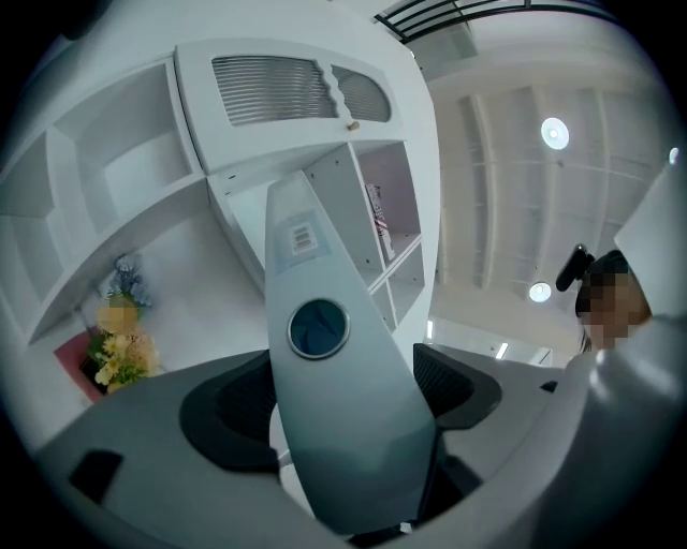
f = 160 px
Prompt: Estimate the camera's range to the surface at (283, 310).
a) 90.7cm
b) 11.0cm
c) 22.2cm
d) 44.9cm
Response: b) 11.0cm

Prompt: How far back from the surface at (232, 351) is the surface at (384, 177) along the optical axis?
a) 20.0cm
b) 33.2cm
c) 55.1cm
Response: a) 20.0cm

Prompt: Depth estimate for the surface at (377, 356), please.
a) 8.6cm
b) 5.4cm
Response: a) 8.6cm

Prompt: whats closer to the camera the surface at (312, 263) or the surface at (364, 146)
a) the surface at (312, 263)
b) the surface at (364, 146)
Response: a) the surface at (312, 263)

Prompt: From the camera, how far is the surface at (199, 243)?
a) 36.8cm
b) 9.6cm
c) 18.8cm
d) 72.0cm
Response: a) 36.8cm

